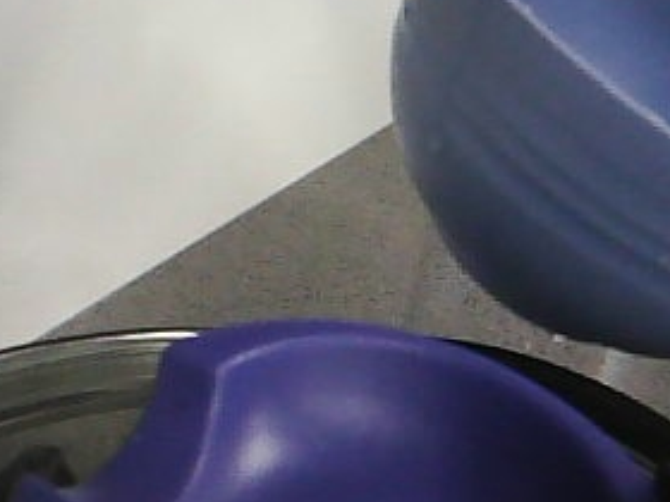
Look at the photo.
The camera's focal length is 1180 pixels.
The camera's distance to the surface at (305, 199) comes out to 675mm.
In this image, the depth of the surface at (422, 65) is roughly 264mm.
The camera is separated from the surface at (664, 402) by 572mm.
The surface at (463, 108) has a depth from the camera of 252mm.
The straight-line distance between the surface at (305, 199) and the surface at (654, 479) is 567mm.
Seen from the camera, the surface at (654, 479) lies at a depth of 113mm.
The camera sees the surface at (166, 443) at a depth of 113mm.
